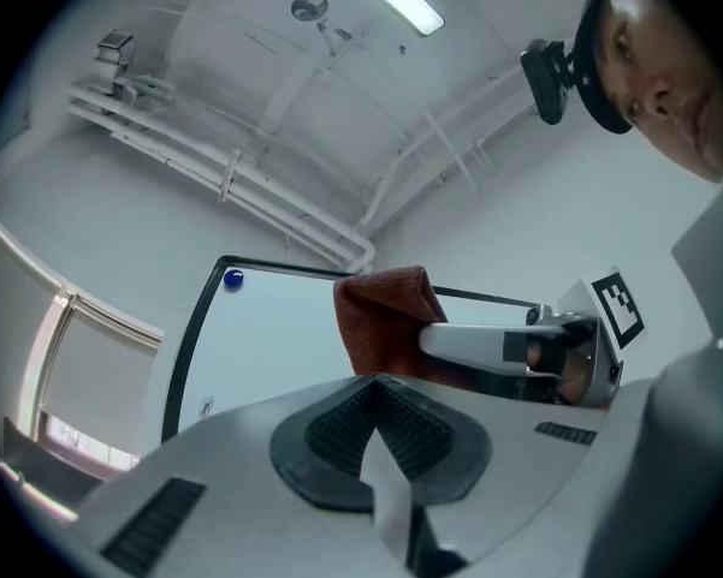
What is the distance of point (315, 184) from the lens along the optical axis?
192.7cm

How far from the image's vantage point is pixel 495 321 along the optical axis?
35.6cm

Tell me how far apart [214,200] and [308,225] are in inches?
34.30

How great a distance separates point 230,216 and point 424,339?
1.75 meters

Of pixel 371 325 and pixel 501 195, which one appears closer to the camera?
pixel 371 325

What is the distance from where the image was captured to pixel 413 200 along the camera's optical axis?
2.08 metres

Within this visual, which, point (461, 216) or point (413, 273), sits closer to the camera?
point (413, 273)

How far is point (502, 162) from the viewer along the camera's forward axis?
1.26 metres

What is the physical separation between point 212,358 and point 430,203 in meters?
2.23

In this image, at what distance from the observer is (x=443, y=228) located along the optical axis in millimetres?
1621

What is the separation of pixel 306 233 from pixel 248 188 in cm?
59.6

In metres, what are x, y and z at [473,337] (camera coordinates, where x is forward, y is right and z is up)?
(0.110, 0.076, -0.033)

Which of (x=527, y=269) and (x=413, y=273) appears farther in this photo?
(x=527, y=269)

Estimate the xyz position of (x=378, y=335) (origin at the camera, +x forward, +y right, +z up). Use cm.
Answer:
(13.4, 1.3, -3.6)

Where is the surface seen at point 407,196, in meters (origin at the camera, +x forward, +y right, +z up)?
(1.802, 0.488, 1.006)

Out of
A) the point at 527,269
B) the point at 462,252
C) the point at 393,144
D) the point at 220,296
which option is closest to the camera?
the point at 220,296

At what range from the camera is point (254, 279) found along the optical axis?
0.25 metres

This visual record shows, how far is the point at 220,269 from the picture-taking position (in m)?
0.24

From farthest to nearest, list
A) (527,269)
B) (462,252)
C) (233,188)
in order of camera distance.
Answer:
(462,252) > (233,188) > (527,269)

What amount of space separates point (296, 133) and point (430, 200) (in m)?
1.63

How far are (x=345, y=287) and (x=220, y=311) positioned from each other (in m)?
0.19

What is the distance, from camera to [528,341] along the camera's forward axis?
9.0 centimetres

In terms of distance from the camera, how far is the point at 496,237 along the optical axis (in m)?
1.17
